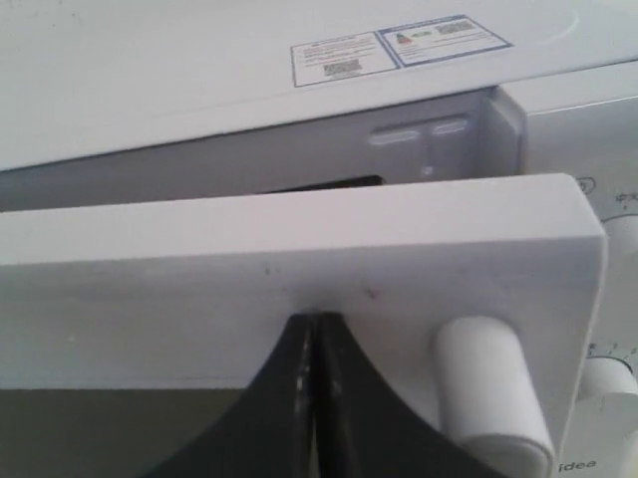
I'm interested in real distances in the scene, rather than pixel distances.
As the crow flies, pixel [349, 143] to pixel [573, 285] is 102 millimetres.
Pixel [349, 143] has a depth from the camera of 189 millimetres.
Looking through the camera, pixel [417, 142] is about 190 millimetres away.
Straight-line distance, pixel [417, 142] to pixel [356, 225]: 86 millimetres.
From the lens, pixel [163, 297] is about 122 millimetres away.
